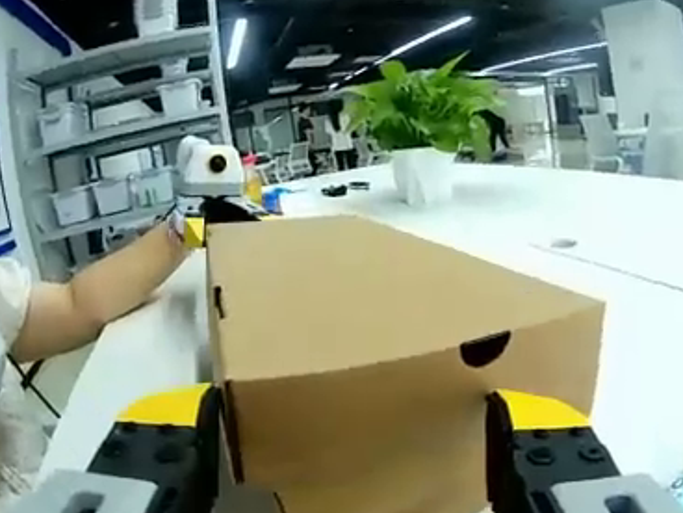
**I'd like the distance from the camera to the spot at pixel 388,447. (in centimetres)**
11.0 centimetres

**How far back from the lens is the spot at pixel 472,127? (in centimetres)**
77.4 centimetres

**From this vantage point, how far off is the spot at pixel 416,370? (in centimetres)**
10.7 centimetres

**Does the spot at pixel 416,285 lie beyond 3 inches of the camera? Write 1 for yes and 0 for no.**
1

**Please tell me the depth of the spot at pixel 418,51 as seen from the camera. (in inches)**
203.0 inches

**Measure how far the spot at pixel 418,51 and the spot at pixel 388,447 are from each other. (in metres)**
6.026 metres

